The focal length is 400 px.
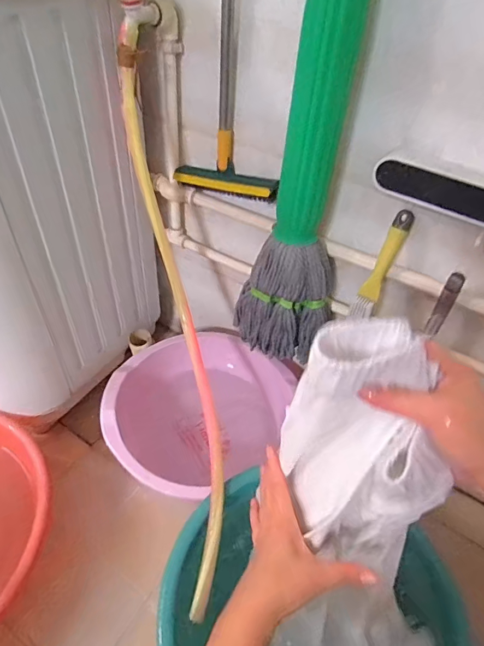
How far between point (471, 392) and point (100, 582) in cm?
74.2

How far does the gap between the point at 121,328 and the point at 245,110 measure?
521 millimetres

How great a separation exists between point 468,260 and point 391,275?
0.367 feet

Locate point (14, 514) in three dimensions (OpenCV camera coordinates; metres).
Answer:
(-0.439, 0.370, 0.773)

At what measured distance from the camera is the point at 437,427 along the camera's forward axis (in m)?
0.27

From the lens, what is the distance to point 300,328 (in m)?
0.74

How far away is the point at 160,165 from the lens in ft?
2.66

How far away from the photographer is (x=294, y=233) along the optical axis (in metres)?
0.63

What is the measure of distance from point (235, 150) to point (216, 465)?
54.7 centimetres

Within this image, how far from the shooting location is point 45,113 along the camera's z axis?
0.55 metres

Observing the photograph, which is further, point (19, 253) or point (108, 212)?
point (108, 212)

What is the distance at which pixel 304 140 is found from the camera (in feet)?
1.79

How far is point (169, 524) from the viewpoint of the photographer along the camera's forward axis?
2.719 feet

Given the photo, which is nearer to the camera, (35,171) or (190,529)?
(35,171)

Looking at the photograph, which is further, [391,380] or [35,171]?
[35,171]

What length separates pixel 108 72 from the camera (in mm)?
610

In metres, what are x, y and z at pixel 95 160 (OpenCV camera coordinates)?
(-0.242, -0.268, 0.662)

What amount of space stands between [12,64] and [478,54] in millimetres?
556

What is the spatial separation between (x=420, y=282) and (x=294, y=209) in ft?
0.76

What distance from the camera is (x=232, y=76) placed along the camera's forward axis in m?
0.63

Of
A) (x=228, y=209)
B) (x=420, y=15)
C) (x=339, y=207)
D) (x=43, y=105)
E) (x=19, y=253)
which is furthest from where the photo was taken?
(x=228, y=209)

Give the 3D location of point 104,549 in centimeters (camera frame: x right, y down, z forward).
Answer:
(-26.7, 43.9, 77.5)

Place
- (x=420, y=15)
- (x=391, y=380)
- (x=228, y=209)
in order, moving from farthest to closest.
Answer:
(x=228, y=209) > (x=420, y=15) > (x=391, y=380)
